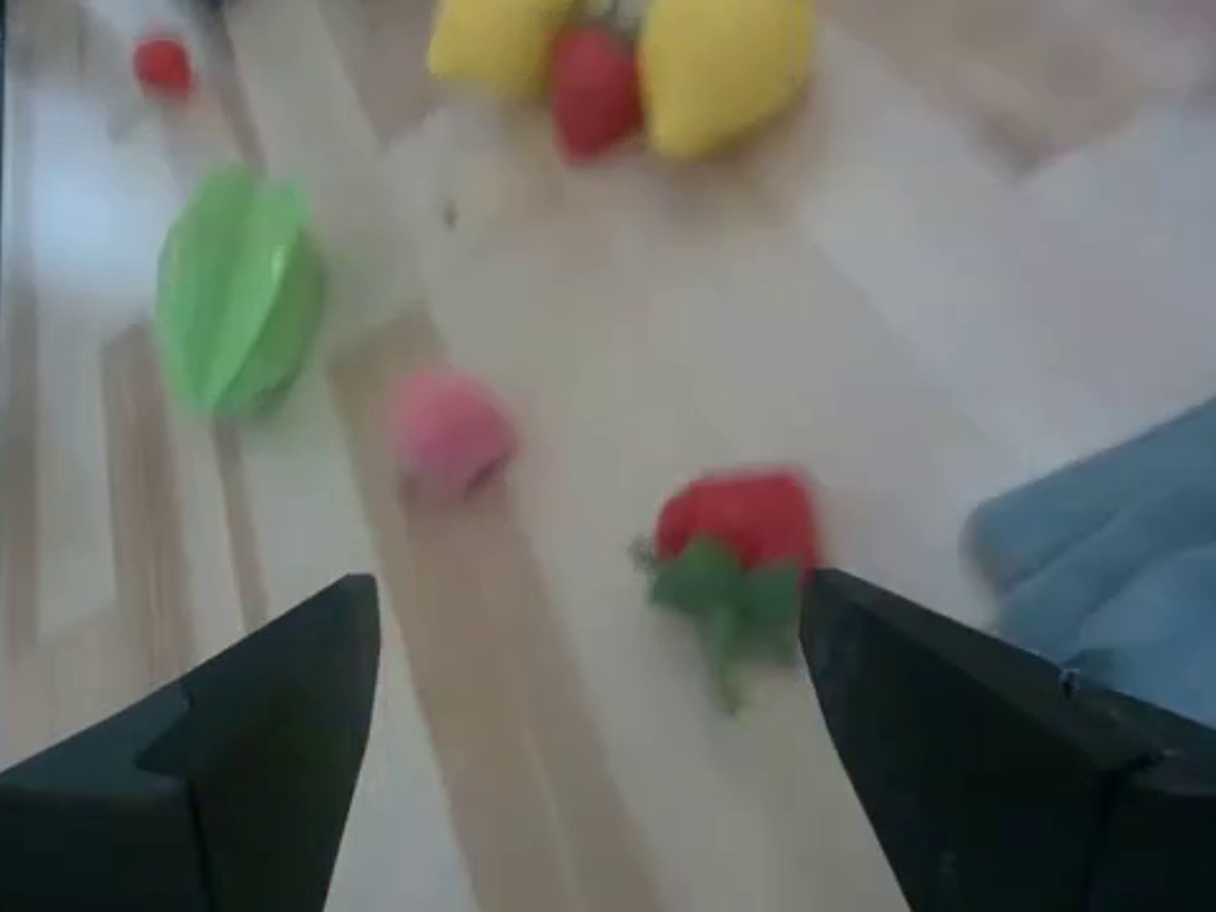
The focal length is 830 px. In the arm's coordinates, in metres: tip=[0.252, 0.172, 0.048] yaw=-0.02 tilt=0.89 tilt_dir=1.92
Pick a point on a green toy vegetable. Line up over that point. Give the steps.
Green toy vegetable: pixel (239, 267)
Spot straight below the gripper: (709, 690)
Gap right in the picture ≈ -0.119 m
Gap up in the picture ≈ 0.125 m
Picture right, in the arm's axes = (cos(yaw), sin(yaw)) = (cos(-0.02), sin(-0.02)) = (1.000, -0.020)
Picture up, in the arm's axes = (-sin(yaw), cos(yaw)) = (0.020, 1.000)
Move = gap right × picture right + gap up × picture up = -0.119 × (1.000, -0.020) + 0.125 × (0.020, 1.000) = (-0.116, 0.127) m
Target = tip + move = (0.252, 0.172) + (-0.116, 0.127) = (0.136, 0.299) m
Distance to move = √((-0.116)² + 0.127²) = 0.172 m
Lined up to begin with (within 0.02 m)? 0.172 ≥ 0.02, so no
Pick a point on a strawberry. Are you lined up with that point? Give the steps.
Strawberry: pixel (728, 556)
Spot straight below the gripper: (709, 690)
Gap right in the picture ≈ 0.012 m
Gap up in the picture ≈ 0.018 m
Picture right, in the arm's axes = (cos(yaw), sin(yaw)) = (cos(-0.02), sin(-0.02)) = (1.000, -0.020)
Picture up, in the arm's axes = (-sin(yaw), cos(yaw)) = (0.020, 1.000)
Move = gap right × picture right + gap up × picture up = 0.012 × (1.000, -0.020) + 0.018 × (0.020, 1.000) = (0.012, 0.018) m
Target = tip + move = (0.252, 0.172) + (0.012, 0.018) = (0.264, 0.190) m
Distance to move = √(0.012² + 0.018²) = 0.022 m
Lined up (within 0.02 m)? 0.022 ≥ 0.02, so no
